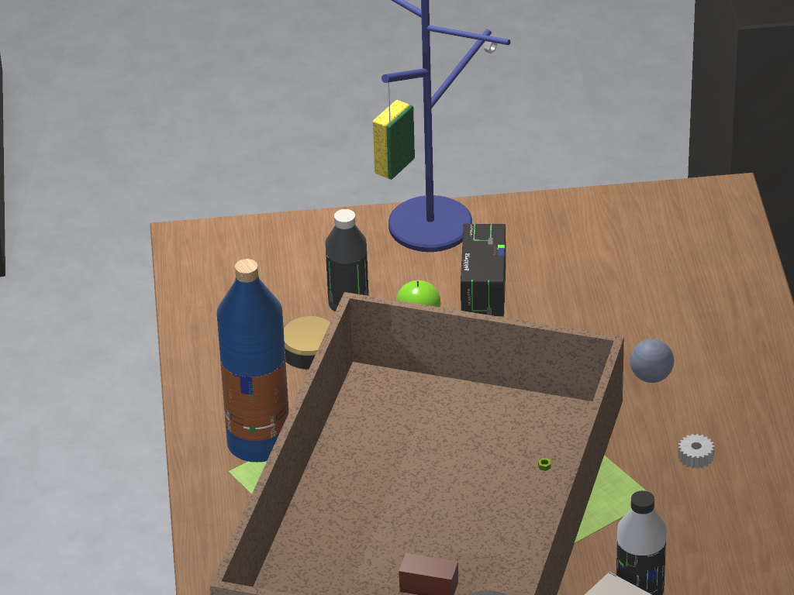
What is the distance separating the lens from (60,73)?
6.605 metres

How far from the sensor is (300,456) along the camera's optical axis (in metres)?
4.351

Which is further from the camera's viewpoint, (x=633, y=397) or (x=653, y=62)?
(x=653, y=62)

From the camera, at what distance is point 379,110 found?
647.7cm

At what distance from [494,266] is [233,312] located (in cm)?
49.2

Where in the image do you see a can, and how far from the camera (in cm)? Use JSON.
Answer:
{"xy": [303, 340], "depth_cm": 454.7}

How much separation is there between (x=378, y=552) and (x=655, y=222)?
0.808 metres

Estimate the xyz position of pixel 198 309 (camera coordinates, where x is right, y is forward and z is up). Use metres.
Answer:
(-0.288, 4.661, -0.017)

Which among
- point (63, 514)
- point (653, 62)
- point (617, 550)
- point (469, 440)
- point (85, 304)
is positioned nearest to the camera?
point (617, 550)

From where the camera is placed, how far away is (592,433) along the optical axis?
4.267 meters

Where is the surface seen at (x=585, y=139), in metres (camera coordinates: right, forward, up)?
(0.375, 6.383, 0.313)

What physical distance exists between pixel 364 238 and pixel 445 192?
167.9 centimetres

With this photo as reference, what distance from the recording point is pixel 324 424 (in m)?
4.454

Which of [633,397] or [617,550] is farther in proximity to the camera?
[633,397]

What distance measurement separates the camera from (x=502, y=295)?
458.0 centimetres

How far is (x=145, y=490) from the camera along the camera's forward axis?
5.628 metres

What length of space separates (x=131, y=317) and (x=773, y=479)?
1.937m

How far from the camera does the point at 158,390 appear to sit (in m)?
5.832
